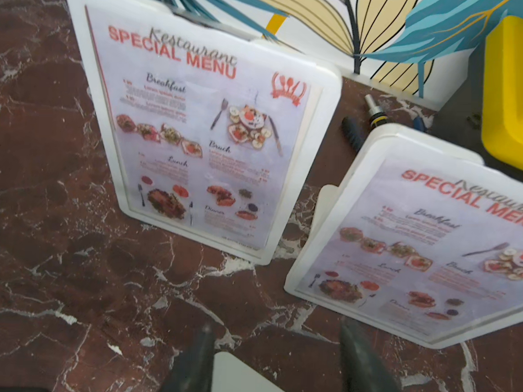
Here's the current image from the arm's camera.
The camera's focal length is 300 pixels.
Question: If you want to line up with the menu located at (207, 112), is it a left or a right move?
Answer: left

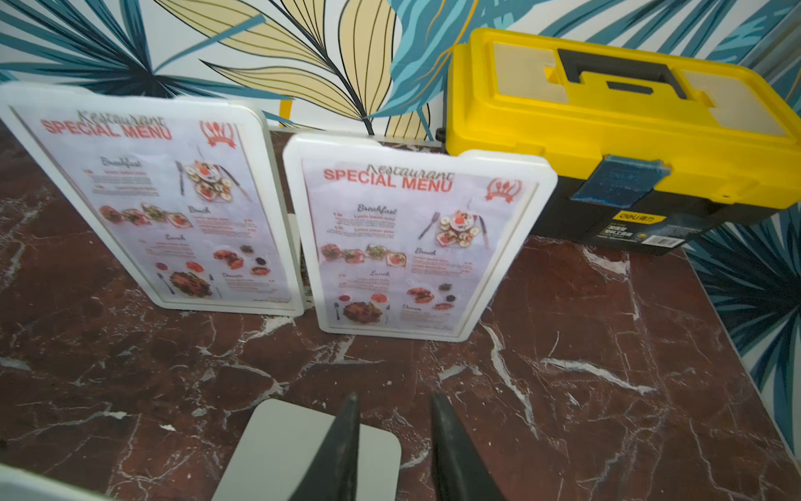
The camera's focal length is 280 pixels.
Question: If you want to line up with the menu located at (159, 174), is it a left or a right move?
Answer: left

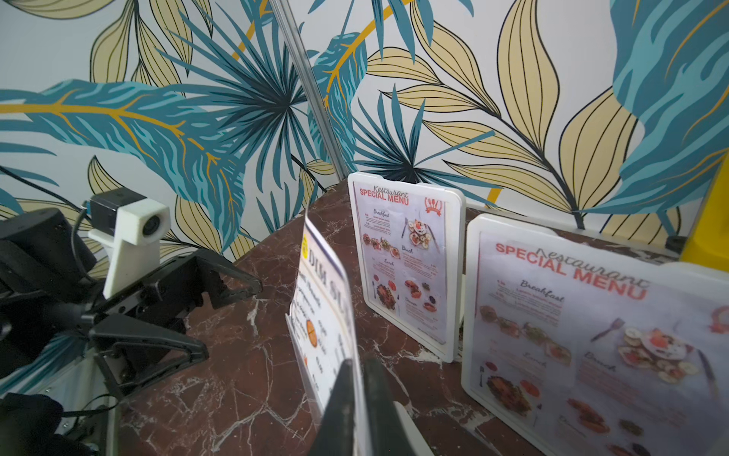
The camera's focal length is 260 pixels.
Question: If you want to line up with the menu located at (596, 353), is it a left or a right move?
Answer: right

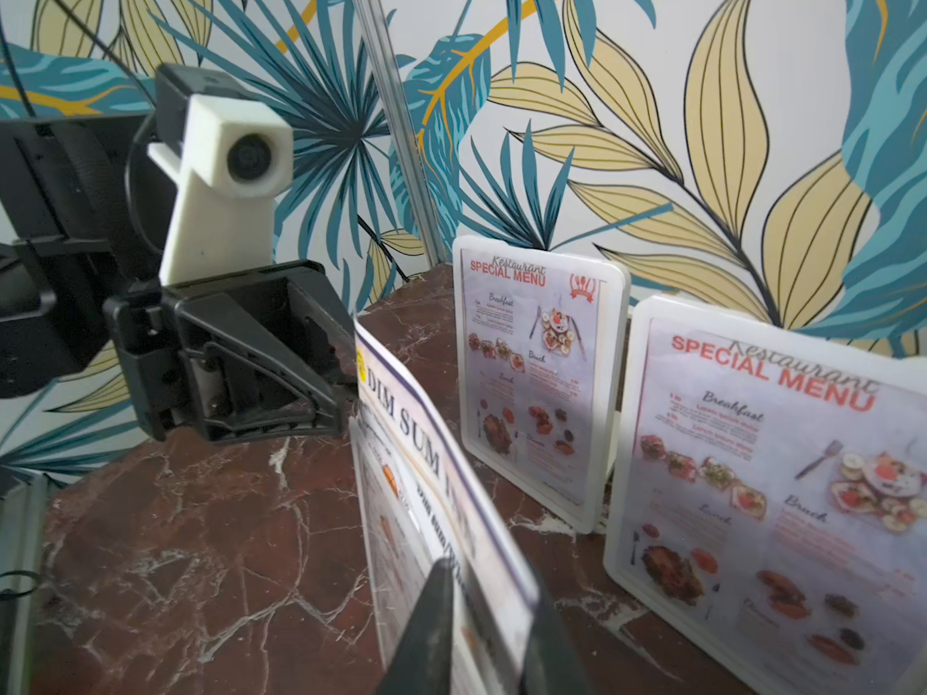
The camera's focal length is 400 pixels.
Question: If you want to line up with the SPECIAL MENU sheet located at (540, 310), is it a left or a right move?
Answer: right

